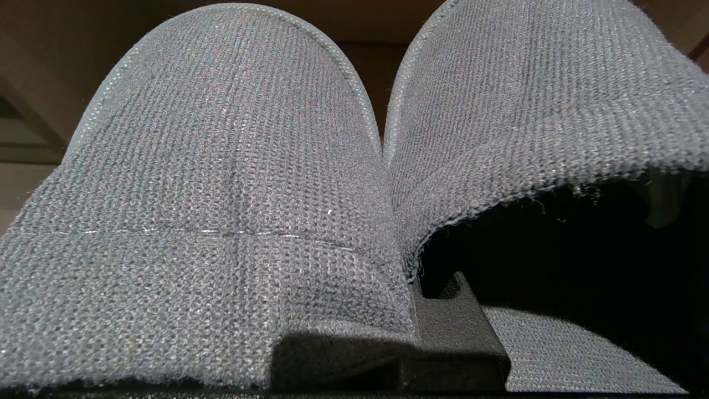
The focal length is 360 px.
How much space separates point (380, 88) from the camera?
0.988 meters

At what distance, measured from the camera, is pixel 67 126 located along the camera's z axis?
78.0cm

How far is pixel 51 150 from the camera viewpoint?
0.838m
